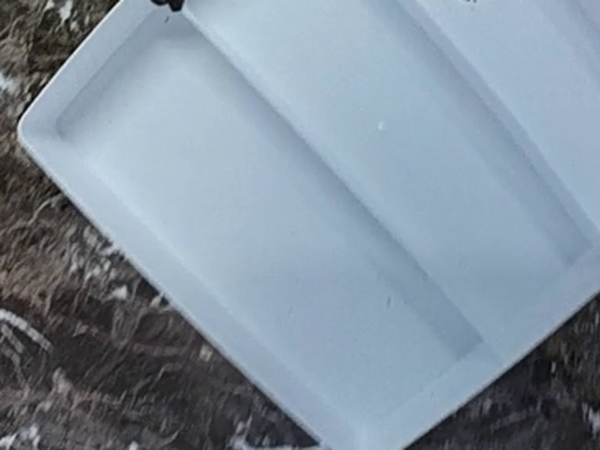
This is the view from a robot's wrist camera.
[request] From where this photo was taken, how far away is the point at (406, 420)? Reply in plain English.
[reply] Looks like 28.7 centimeters.
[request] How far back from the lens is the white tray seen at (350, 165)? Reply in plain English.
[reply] The camera is 27.5 centimeters from the white tray seen at (350, 165).
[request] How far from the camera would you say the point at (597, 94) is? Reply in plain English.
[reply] Depth: 25.7 centimeters.
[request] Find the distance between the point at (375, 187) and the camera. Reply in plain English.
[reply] I'd estimate 27.6 centimeters.
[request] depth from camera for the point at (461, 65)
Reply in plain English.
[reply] Around 26.0 centimeters.
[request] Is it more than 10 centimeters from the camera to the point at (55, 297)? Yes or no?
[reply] Yes
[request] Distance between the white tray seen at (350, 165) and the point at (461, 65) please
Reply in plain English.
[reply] I'd say 7.8 centimeters.
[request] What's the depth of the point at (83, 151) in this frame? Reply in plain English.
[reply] Estimated at 28.1 centimeters.
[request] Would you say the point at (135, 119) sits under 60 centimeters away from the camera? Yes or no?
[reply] Yes
